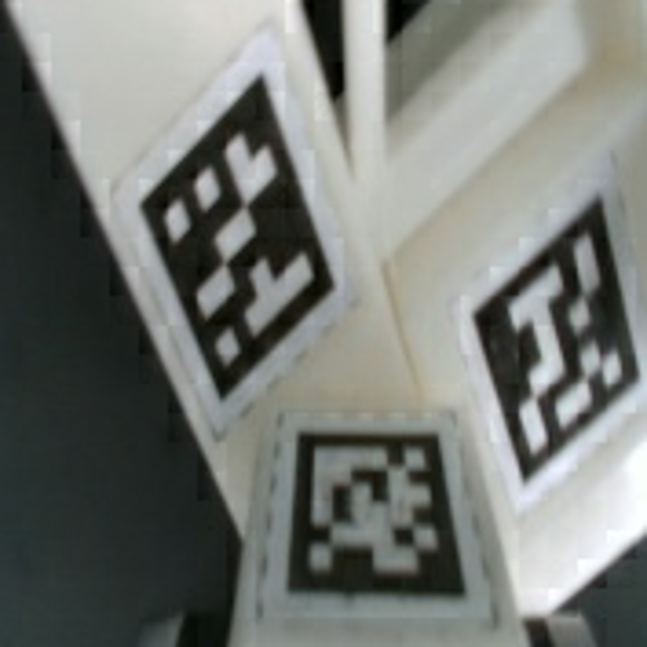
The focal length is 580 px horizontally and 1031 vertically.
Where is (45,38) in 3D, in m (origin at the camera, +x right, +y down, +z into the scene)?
(-0.034, -0.020, 0.072)

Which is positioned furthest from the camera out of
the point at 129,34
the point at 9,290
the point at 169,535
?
the point at 169,535

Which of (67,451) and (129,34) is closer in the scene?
(129,34)

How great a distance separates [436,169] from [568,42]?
2.1 cm

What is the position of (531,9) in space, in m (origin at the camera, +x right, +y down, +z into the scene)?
(0.030, -0.025, 0.083)

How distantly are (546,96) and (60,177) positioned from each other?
0.144m

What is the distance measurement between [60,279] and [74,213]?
1.4 centimetres

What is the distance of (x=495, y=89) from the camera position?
0.085 metres

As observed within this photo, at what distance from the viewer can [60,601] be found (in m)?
0.207

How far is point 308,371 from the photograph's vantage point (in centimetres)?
8.4

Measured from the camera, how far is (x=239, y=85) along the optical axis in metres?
0.075

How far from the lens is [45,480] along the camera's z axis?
196 millimetres

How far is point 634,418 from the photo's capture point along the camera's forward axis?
8.9 centimetres

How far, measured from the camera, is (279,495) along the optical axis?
6.9 centimetres

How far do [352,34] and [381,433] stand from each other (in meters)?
0.032

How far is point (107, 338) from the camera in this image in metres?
0.187

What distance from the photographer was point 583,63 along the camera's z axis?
0.084 meters

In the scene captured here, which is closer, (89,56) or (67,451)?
(89,56)

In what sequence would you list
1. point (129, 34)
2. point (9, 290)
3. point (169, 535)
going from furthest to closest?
1. point (169, 535)
2. point (9, 290)
3. point (129, 34)

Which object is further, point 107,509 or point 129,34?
point 107,509

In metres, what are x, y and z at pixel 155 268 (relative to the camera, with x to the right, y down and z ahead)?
(-0.023, -0.004, 0.079)

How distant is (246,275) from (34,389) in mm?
138
